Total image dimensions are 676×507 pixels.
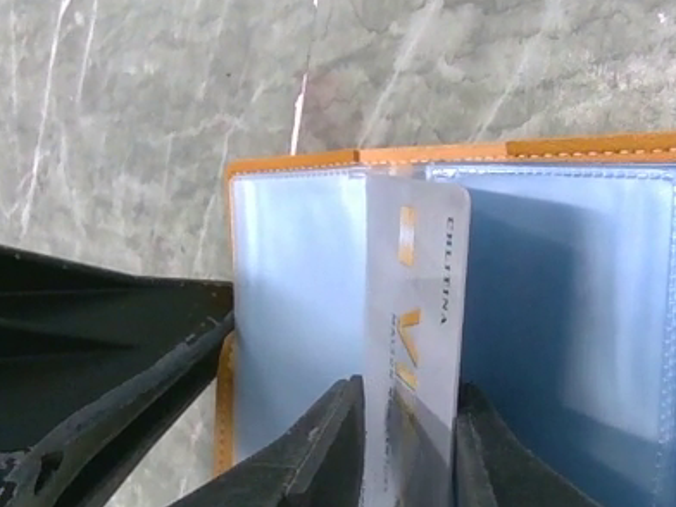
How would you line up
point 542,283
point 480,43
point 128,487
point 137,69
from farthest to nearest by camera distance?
1. point 128,487
2. point 137,69
3. point 480,43
4. point 542,283

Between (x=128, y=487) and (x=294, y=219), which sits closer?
(x=294, y=219)

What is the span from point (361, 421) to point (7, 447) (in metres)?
0.076

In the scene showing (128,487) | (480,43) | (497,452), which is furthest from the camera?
(128,487)

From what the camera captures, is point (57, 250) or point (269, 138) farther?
point (57, 250)

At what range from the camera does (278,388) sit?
187mm

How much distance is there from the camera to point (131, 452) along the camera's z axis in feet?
0.620

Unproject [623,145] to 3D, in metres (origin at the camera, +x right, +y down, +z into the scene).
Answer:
(0.050, -0.019, 0.127)

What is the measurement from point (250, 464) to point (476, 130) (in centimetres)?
8.7

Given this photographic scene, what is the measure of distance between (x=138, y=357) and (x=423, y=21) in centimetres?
10.4

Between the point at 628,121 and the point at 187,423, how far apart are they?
0.185 meters

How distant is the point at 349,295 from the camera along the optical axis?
0.529 ft

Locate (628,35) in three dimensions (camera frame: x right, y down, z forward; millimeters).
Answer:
(50, -38, 127)

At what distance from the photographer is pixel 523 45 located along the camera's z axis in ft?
0.472

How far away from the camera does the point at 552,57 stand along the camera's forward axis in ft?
0.455

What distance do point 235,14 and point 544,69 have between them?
0.110 m

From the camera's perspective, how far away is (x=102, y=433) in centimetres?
16.7

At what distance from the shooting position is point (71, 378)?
7.00 inches

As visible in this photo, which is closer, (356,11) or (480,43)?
(480,43)

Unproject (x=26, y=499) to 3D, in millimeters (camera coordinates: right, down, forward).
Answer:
(-58, 47, 146)

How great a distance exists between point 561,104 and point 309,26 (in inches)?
3.17

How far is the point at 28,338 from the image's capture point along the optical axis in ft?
0.582

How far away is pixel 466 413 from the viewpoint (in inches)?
4.71
